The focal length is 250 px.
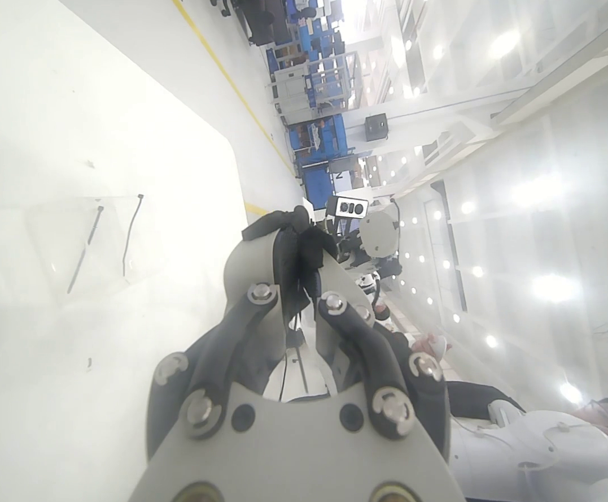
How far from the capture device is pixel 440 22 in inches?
171.02

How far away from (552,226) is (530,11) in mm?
3053

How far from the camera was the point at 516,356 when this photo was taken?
448.8 centimetres

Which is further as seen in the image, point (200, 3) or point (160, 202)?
point (200, 3)

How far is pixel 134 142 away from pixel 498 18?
5.68 meters

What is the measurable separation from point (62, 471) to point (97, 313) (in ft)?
0.41

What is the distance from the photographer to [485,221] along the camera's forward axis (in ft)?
16.02

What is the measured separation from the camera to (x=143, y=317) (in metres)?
0.32

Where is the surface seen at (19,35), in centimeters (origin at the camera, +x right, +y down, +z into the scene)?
(-27.0, -20.5, 22.7)

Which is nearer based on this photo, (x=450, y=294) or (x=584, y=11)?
(x=584, y=11)

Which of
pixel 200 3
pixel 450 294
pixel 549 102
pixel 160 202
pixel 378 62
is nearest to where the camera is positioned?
pixel 160 202

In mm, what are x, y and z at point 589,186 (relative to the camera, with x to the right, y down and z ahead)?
(3817, -877, 3321)

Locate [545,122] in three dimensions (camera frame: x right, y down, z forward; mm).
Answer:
(3724, -1985, 3776)

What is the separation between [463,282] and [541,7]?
182.06 inches

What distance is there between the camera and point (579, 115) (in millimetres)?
3365

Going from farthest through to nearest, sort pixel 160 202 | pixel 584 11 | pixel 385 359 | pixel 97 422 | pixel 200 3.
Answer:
pixel 584 11 → pixel 200 3 → pixel 160 202 → pixel 97 422 → pixel 385 359

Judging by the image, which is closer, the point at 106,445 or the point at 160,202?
the point at 106,445

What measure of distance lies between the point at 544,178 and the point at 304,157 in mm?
4342

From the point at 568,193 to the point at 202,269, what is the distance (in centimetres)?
508.9

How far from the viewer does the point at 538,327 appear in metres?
4.11

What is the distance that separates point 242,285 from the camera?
112 mm

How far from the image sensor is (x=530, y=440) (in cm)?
36.8

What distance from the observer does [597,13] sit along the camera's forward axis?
2.81m
